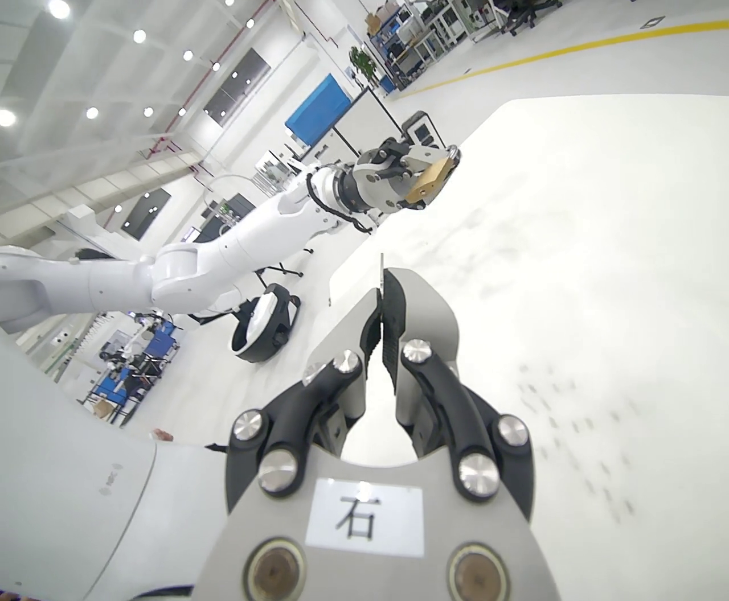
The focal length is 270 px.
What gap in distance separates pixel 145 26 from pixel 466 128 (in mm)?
4394

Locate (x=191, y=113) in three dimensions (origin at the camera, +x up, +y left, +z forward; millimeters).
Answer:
(3373, 3559, 5029)

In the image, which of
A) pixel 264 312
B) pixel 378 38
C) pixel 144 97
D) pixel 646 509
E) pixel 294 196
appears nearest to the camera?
pixel 646 509

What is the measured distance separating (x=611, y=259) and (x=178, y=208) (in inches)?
264.33

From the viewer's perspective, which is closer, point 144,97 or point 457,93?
point 457,93

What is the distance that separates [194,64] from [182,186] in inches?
85.68

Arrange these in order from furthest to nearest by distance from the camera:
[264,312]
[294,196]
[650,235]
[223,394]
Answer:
[223,394]
[264,312]
[294,196]
[650,235]

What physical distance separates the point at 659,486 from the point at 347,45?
6971 millimetres

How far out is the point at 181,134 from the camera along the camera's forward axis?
201.91 inches

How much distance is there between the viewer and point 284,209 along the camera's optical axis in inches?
16.64

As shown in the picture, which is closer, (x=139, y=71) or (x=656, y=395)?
(x=656, y=395)

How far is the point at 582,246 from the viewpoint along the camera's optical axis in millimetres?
272

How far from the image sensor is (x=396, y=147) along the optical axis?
0.901 ft

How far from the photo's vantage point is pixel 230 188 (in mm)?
5542

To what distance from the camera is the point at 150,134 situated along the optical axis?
480.7cm

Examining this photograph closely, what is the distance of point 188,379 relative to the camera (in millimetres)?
3890

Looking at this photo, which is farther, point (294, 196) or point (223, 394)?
point (223, 394)

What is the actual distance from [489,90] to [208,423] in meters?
4.385

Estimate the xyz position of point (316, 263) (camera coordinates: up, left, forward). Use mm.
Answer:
(255, 604, 3035)

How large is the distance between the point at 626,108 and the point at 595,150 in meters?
0.077

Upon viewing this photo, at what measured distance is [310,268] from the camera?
3103mm

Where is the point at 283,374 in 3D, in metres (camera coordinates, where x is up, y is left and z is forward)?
(-0.686, 0.680, 2.071)

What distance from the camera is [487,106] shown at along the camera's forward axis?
2.569 m
